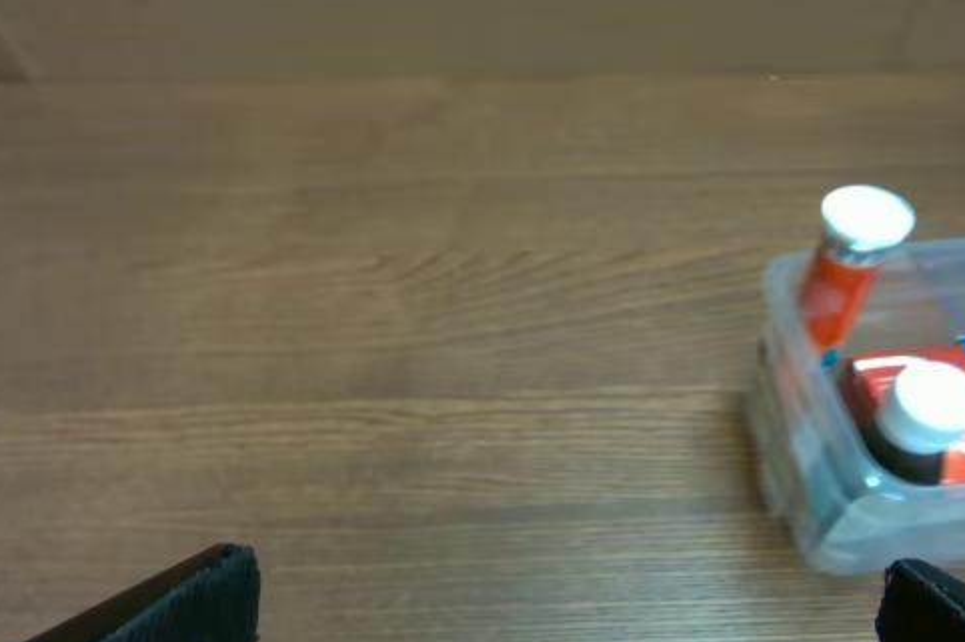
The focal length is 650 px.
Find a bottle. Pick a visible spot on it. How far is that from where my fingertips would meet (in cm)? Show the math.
Where the fingertips would meet: pixel (561, 584), depth ≈ 9.5 cm
Bottle: pixel (869, 215), depth ≈ 26.0 cm
Ahead = object depth − fingertip depth = 26.0 − 9.5 = 16.5 cm
Right of the fingertips ≈ 12.2 cm
Down from the fingertips ≈ -9.0 cm
Total distance = √(ahead² + right² + down²) = √(16.5² + 12.2² + (-9.0)²) = 22.4 cm
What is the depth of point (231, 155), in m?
0.52
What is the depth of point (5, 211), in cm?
47.4
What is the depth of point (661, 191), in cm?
50.2
